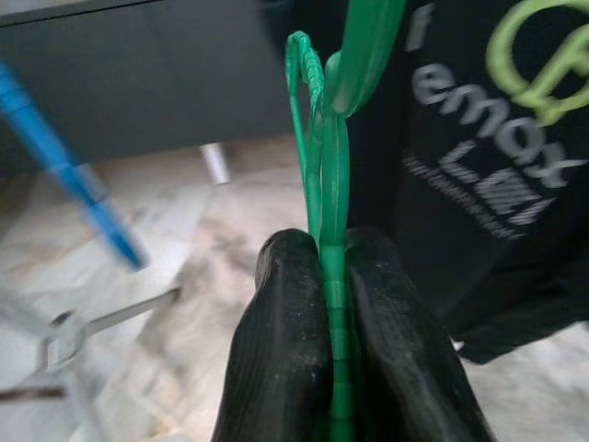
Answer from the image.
Q1. Which is farther out, the point at 307,276 or the point at 521,18?
A1. The point at 521,18

Q2. Kindly provide the distance between the point at 536,218 and the point at 242,206. I need it in cm.
A2. Approximately 85.3 centimetres

Q3. Could you work out the distance between the point at 159,316 and the point at 307,276? I need it in cm.
A3. Approximately 89.7 centimetres

Q4. How far from the camera would you say the point at 159,316 is? I need it in cm.
A4. Approximately 87.7 centimetres

Q5. How much distance separates the camera from the point at 242,206? I need it in cm.
A5. Approximately 106.0 centimetres

Q6. Check whether the distance from the camera to the point at 536,218 exceeds 40 centimetres. True or false?
A6. False

Q7. Which is the closer of the two, the point at 204,377 or the point at 341,380?
A7. The point at 341,380

